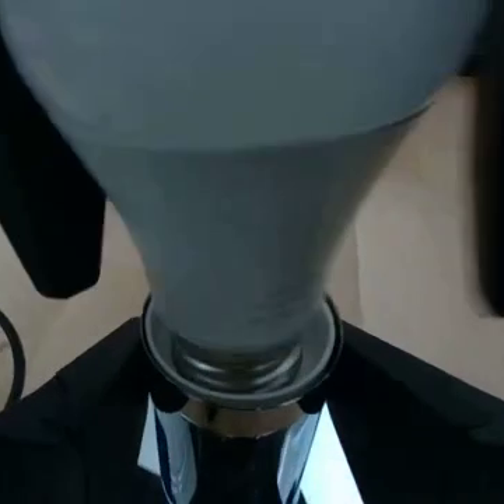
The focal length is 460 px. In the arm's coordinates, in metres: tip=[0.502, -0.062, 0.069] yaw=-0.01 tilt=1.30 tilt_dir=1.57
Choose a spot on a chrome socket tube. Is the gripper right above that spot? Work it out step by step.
Chrome socket tube: at (241, 448)
Spot straight below the gripper: (224, 477)
Gap right in the picture ≈ -0.001 m
Gap up in the picture ≈ -0.029 m, after correcting for the viewing angle (in raw pixels, the point is above the landing spot)
Picture right, in the arm's axes = (cos(yaw), sin(yaw)) = (cos(-0.01), sin(-0.01)) = (1.000, -0.010)
Picture up, in the arm's axes = (-sin(yaw), cos(yaw)) = (0.010, 1.000)
Move = gap right × picture right + gap up × picture up = -0.001 × (1.000, -0.010) + (-0.029) × (0.010, 1.000) = (-0.001, -0.029) m
New position = tip + move = (0.502, -0.062) + (-0.001, -0.029) = (0.501, -0.091) m
Length of the move = √((-0.001)² + (-0.029)²) = 0.029 m
Lined up (within 0.02 m)? 0.029 ≥ 0.02, so no
